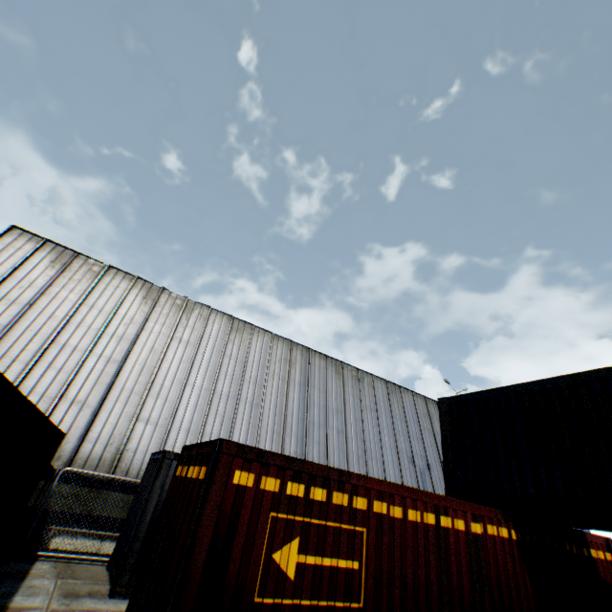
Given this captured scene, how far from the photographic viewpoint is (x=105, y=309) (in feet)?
49.7

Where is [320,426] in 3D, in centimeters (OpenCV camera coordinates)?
(88, 718, 1816)

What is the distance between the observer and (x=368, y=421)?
2055cm

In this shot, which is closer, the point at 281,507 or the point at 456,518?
the point at 281,507

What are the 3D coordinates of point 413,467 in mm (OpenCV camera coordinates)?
(7169, 10737, 20391)

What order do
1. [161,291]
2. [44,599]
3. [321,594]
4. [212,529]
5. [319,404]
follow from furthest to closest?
[319,404] > [161,291] > [44,599] > [321,594] > [212,529]

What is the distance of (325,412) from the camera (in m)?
19.0

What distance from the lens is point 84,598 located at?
6.47m

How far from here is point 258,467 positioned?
4707mm

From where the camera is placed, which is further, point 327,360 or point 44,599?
point 327,360

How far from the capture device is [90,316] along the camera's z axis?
14.5 metres

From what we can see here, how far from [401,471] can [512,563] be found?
13.8m

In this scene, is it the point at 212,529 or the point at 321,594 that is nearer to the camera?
the point at 212,529

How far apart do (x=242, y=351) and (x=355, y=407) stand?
8.57 meters

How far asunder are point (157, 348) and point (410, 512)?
13.6 metres

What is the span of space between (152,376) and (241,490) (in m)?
11.9

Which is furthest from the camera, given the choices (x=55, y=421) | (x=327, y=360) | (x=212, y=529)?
(x=327, y=360)

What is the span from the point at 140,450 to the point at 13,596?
670 centimetres

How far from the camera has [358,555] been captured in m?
4.98

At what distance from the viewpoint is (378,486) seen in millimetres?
5660

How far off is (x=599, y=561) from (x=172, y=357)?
1709 centimetres

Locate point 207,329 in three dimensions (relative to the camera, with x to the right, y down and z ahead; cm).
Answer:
(-573, 136, 1772)

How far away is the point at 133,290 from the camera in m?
16.6
